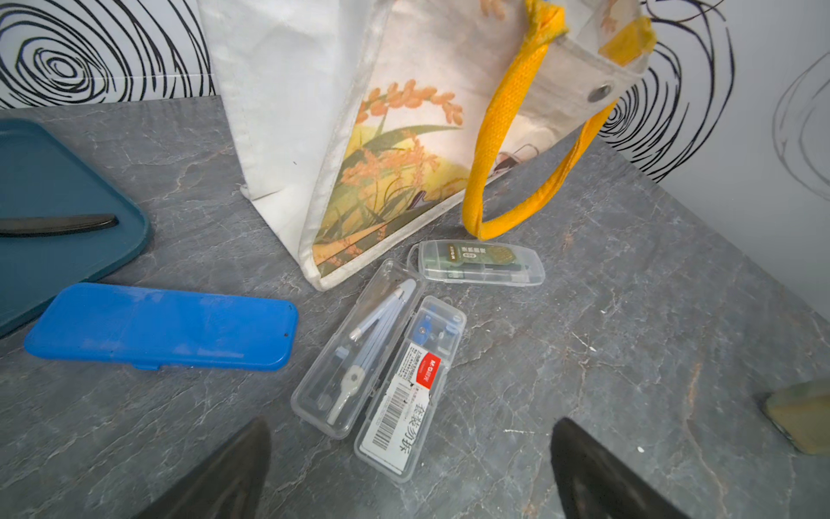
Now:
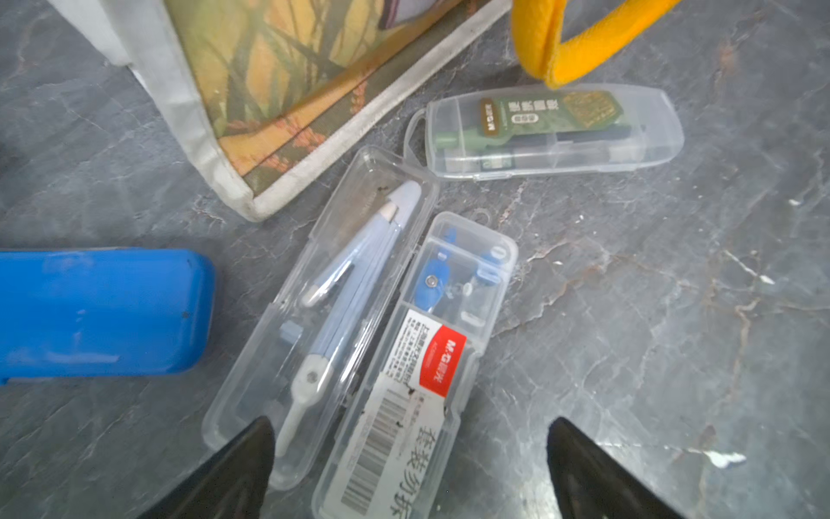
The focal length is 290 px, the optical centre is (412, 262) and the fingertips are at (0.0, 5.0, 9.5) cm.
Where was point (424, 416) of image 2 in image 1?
[418, 398]
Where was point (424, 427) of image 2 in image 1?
[418, 404]
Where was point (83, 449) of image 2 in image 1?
[196, 418]
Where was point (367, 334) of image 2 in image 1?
[385, 357]
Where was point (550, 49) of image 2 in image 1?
[478, 224]
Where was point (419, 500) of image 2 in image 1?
[415, 443]
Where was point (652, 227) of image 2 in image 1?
[536, 317]
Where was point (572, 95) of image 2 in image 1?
[492, 247]
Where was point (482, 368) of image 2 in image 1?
[448, 383]
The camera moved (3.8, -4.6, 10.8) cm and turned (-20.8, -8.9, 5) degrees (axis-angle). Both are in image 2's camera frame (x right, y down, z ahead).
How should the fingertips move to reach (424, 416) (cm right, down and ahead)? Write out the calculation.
Same point in image 1: (418, 398)
Lens distortion: small
Corrected for the turn = (418, 398) rotated by (20.8, 8.9, -5) degrees = (468, 282)
Shift in y = 282 - 416 = -134 px
Pixels from centre = 282 - 262 = 20 px
Depth = (focal length · move down - pixels from centre · move ahead) / shift = (290 · (-4.6) - 20 · 10.8) / (-134) = (-1334 - 216) / (-134) = -1550 / (-134) = 11.6 cm
Right of the camera ≈ 0.5 cm
Down from the camera ≈ 5.8 cm
Offset = (right, down, depth) - fingertips = (0.5, 5.8, 11.6) - (0.0, 5.0, 9.5) = (0.5, 0.8, 2.1) cm
Between the fingers? no
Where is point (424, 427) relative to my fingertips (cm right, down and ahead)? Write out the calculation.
Same point in image 1: (418, 404)
Lens distortion: small
Corrected for the turn = (418, 404) rotated by (20.8, 8.9, -5) degrees = (468, 287)
Shift in y = 287 - 427 = -140 px
Pixels from centre = 287 - 262 = 25 px
Depth = (focal length · move down - pixels from centre · move ahead) / shift = (290 · (-4.6) - 25 · 10.8) / (-140) = (-1334 - 270) / (-140) = -1604 / (-140) = 11.5 cm
Right of the camera ≈ 0.5 cm
Down from the camera ≈ 6.2 cm
Offset = (right, down, depth) - fingertips = (0.5, 6.2, 11.5) - (0.0, 5.0, 9.5) = (0.5, 1.2, 2.0) cm
Between the fingers? maybe
